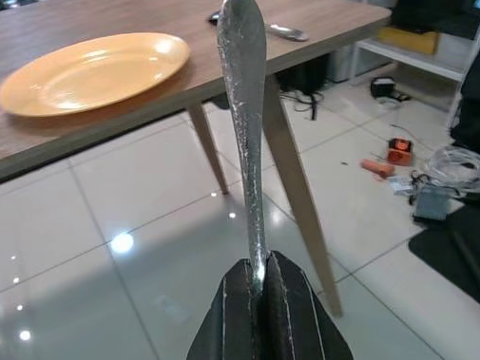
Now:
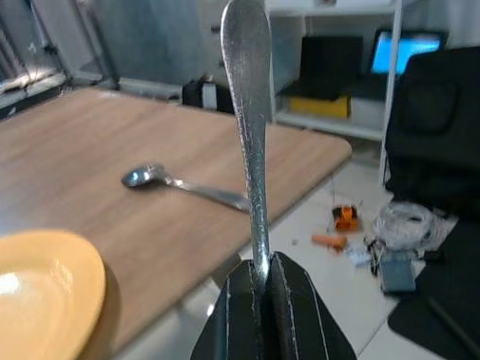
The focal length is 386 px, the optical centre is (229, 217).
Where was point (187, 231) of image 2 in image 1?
hidden
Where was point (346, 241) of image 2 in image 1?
[393, 170]
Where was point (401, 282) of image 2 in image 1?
[433, 212]
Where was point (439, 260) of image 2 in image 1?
[478, 203]
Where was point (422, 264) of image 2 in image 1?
[460, 204]
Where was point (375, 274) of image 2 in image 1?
[411, 203]
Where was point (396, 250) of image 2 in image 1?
[439, 186]
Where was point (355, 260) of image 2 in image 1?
[396, 188]
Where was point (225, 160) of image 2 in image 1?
[291, 15]
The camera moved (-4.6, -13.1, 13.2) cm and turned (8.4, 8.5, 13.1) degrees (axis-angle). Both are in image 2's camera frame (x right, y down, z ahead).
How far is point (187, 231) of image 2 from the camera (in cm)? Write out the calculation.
In image 1: hidden, so can't triangulate
Estimated depth ≈ 32.5 cm
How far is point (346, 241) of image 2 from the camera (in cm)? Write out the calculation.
In image 1: (393, 170)
Lens distortion: small
Without the rotation = (393, 170) rotated by (-8.4, -8.5, -13.1) degrees = (320, 200)
Disparity in y = 200 - 241 = -41 px
Pixels from centre = 200 - 217 = -17 px
Depth = (focal length · move down - pixels from centre · move ahead) / disparity = (386 · (-13.1) - (-17) · 13.2) / (-41) = (-5056.6 - (-224.4)) / (-41) = -4832.2 / (-41) = 117.9 cm
